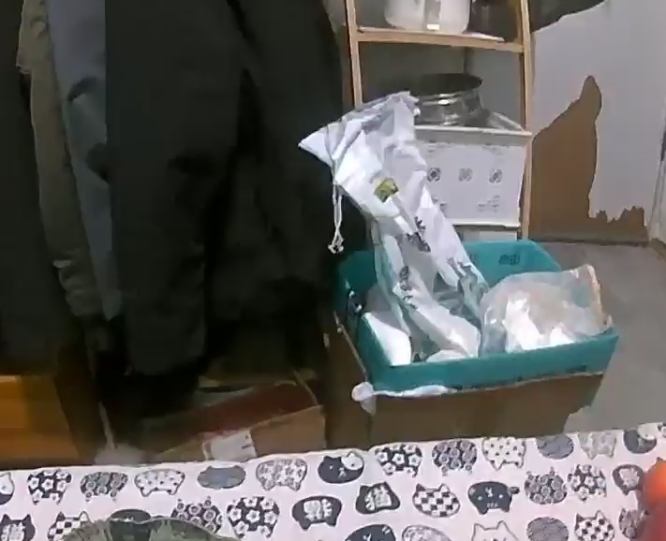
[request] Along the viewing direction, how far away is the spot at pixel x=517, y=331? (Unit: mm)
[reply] 722 millimetres
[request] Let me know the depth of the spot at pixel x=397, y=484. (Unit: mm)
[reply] 441 millimetres
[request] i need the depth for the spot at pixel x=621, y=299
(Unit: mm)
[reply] 1564 millimetres
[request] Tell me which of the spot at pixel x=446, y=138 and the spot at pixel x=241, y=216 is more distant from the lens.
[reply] The spot at pixel x=446, y=138
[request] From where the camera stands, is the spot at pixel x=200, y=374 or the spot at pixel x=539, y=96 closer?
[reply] The spot at pixel x=200, y=374
